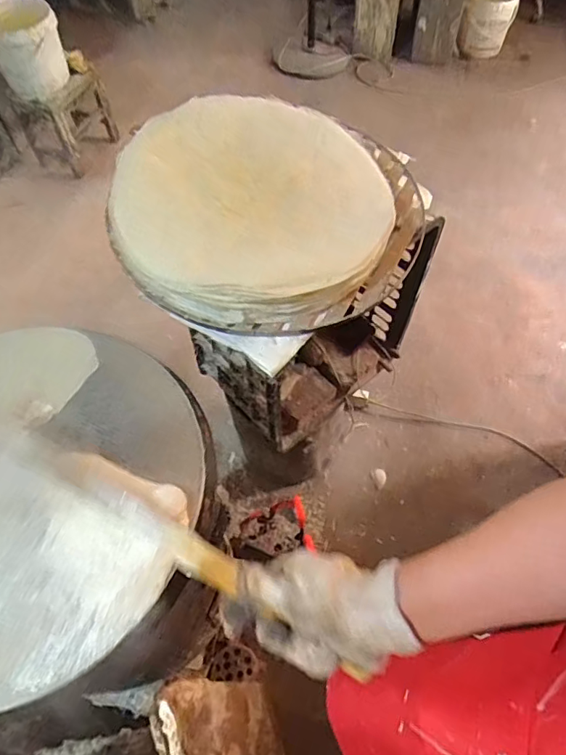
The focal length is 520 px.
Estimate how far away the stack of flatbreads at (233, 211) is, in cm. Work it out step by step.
Opposite edges: (105, 213), (396, 213)
Actual span ≈ 41.4 cm
Span in pixels = 396 - 105 = 291 px
Depth = focal length * actual span / span in pixels = 520 * 41.4 / 291 = 74.0 cm
